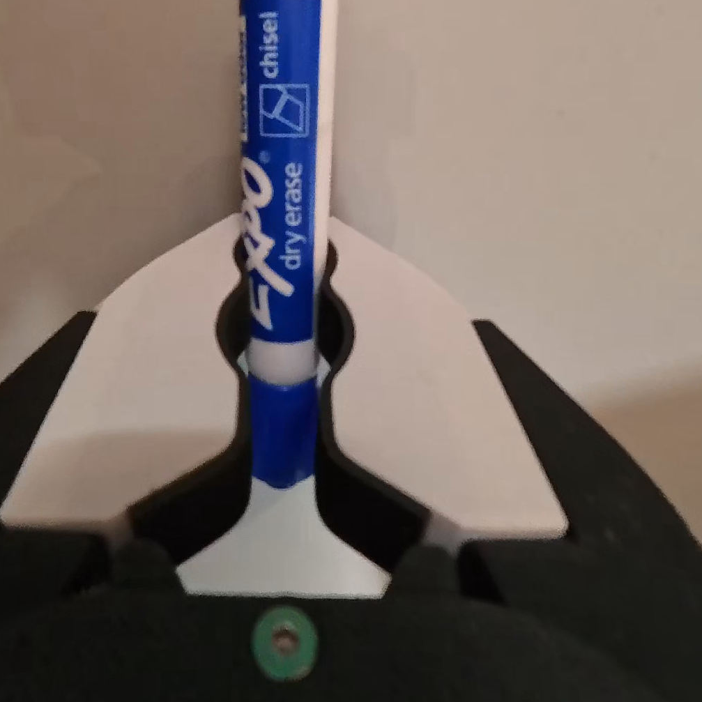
Of point 507,177 and point 85,591, the camera is closer to point 85,591.
Of point 616,165 and point 215,259, the camera is closer to point 215,259.
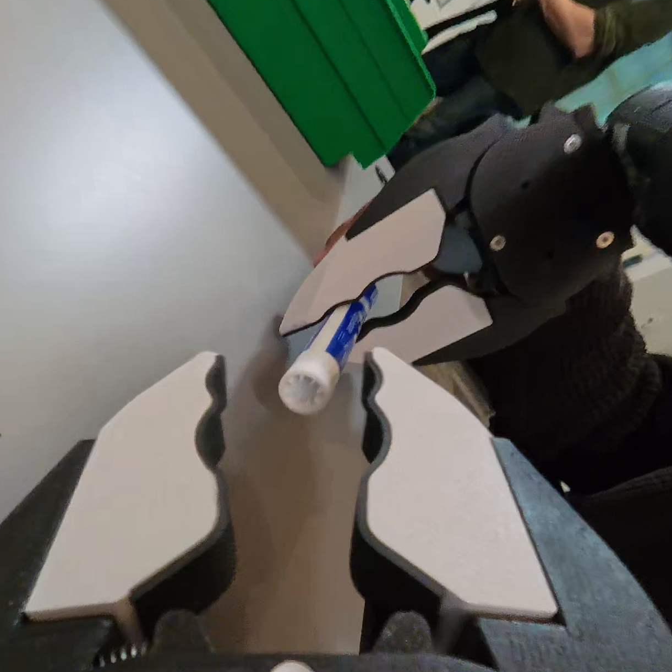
Of point 454,451 and point 386,30, the camera is closer to point 454,451.
Of point 460,507 and point 561,355, the camera is closer to point 460,507.
